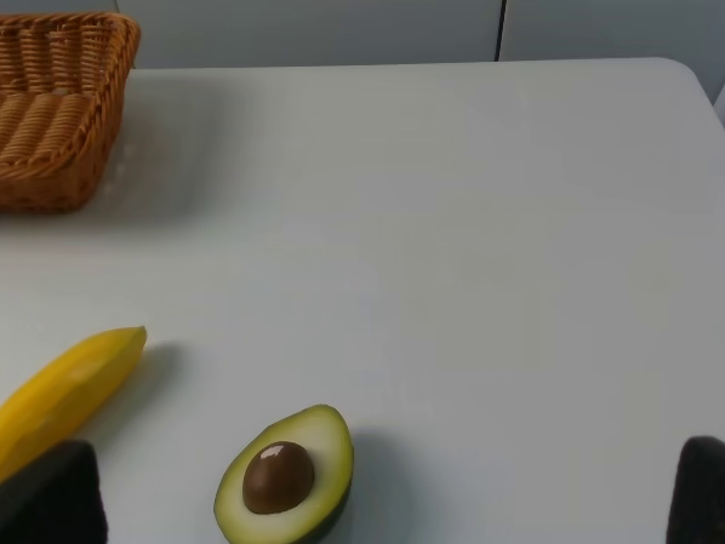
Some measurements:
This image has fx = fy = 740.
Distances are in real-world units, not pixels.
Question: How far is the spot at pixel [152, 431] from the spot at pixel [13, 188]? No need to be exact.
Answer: About 20 cm

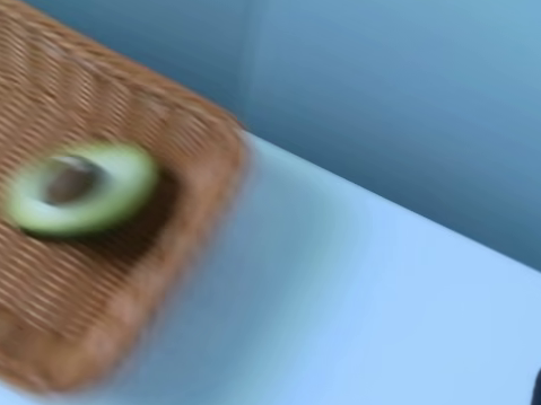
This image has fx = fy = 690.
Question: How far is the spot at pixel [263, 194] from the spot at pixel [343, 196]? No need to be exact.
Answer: About 6 cm

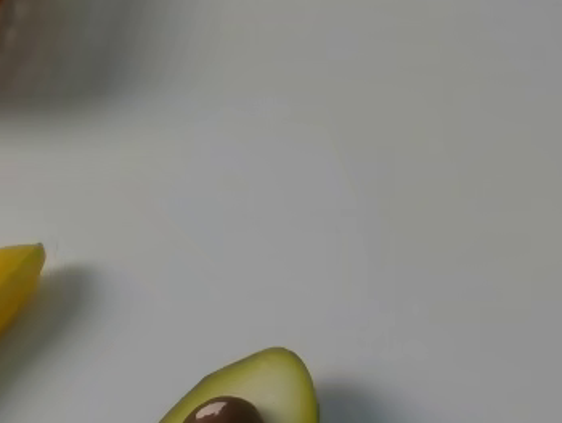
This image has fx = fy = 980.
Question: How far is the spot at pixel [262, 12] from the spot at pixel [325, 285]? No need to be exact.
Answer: About 20 cm

